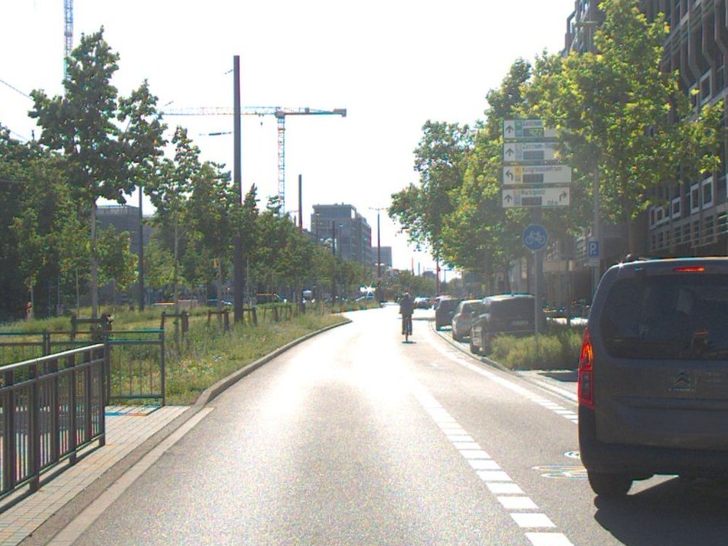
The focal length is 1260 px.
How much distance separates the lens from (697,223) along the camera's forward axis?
52282 mm

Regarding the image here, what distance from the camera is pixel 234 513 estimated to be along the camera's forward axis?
8665 millimetres

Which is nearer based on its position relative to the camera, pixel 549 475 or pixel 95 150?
pixel 549 475

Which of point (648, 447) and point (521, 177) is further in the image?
point (521, 177)

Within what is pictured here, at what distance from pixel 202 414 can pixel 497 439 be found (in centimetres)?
412

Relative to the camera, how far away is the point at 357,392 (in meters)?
19.5

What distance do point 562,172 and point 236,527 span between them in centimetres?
2542

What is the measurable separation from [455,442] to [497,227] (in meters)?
38.7

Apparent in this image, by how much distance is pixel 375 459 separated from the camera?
11.6m

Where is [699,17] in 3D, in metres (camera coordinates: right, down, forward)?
(13.40, -9.73, 50.60)

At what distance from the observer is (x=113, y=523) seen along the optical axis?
8156 mm

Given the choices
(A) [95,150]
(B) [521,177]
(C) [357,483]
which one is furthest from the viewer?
(B) [521,177]

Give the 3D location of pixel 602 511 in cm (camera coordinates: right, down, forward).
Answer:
(169, 161, 893)

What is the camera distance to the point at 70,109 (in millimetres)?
18910

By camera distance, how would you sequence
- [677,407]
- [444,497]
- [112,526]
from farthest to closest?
[444,497] > [677,407] > [112,526]

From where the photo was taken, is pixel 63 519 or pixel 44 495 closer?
pixel 63 519

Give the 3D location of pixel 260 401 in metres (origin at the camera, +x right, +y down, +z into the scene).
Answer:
(-1.46, 1.73, 17.67)

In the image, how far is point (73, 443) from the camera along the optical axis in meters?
10.8

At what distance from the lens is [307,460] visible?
1126cm

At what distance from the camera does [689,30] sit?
52.0m

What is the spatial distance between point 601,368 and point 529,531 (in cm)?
150

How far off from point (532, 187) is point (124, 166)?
21.0m

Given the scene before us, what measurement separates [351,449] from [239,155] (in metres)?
34.1
